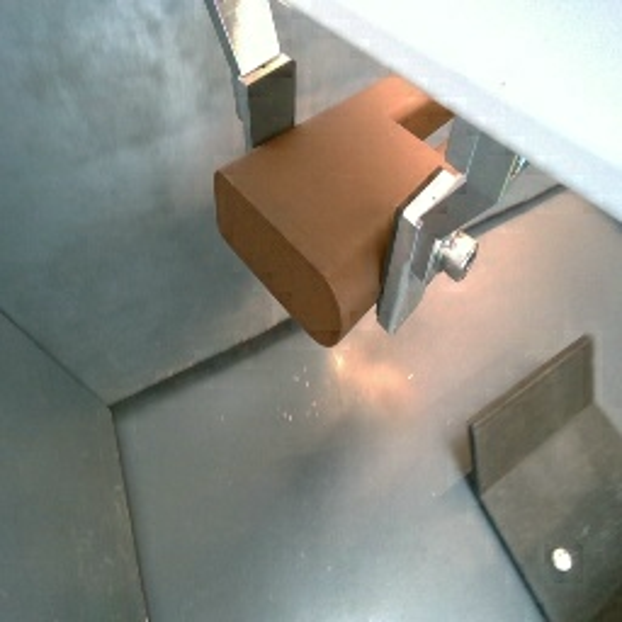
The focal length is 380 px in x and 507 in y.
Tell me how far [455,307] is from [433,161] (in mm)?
190

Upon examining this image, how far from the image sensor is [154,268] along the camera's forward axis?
260mm

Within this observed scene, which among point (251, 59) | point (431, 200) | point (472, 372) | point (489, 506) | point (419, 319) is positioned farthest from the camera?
point (419, 319)

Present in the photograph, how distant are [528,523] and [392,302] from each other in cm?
18.7

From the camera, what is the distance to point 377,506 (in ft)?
0.81

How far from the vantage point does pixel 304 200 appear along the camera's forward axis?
0.467ft

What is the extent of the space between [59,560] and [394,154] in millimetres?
215

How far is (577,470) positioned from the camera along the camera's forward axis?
0.26 metres

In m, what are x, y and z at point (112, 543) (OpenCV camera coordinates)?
(-0.107, 0.096, 0.211)

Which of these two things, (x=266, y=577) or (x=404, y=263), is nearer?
(x=404, y=263)

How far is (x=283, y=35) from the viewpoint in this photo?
0.929 ft

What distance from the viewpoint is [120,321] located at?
255 mm

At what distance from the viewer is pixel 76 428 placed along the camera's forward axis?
8.98 inches

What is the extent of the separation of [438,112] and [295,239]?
0.443 ft

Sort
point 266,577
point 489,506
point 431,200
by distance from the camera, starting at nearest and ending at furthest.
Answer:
point 431,200, point 266,577, point 489,506

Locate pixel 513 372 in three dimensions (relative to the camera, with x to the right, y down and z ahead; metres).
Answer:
(0.168, 0.035, 0.301)

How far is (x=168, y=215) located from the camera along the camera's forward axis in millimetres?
261

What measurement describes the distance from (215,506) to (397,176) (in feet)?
0.61

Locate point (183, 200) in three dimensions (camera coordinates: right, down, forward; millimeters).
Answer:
(-84, -59, 264)

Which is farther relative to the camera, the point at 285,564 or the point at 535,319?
the point at 535,319

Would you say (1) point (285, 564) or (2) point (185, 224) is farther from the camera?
(2) point (185, 224)

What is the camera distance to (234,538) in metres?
0.23
